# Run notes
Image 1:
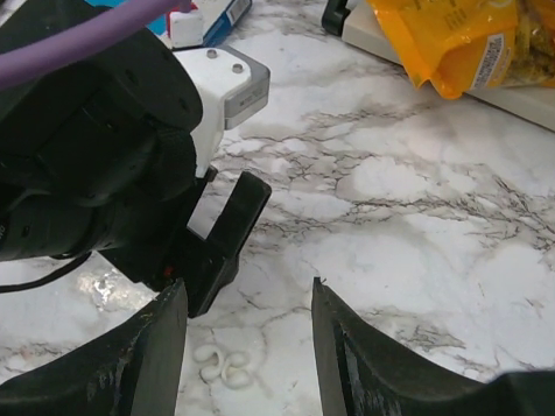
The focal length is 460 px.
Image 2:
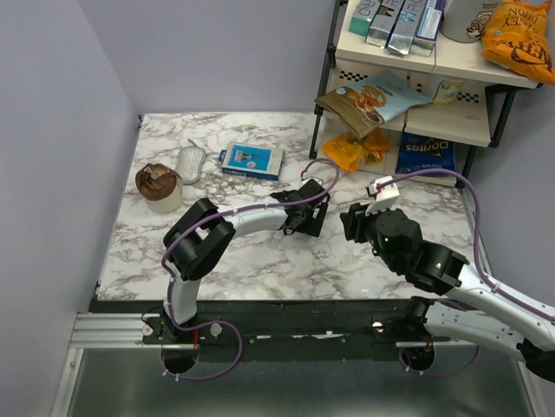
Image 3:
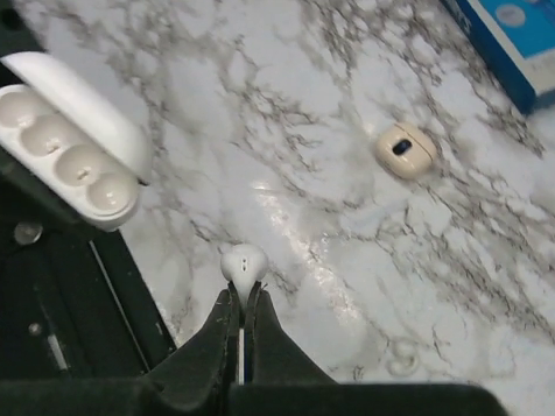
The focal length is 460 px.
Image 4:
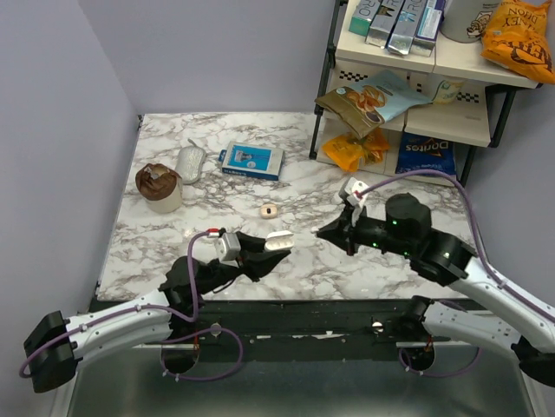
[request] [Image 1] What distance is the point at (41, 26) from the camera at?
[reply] around 150 millimetres
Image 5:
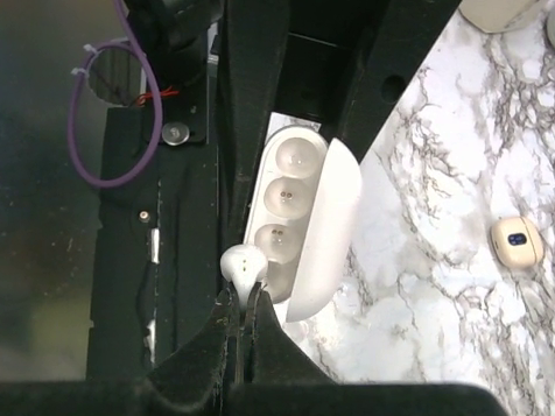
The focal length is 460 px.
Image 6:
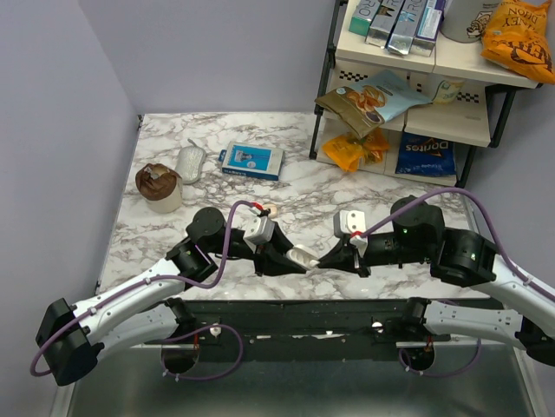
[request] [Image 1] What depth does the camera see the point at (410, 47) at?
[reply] around 394 millimetres
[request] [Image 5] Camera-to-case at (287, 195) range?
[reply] around 164 millimetres
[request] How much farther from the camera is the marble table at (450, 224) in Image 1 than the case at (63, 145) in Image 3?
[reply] 227 millimetres
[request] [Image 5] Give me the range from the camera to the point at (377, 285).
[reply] around 461 millimetres
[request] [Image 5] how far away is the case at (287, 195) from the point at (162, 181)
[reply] around 350 millimetres
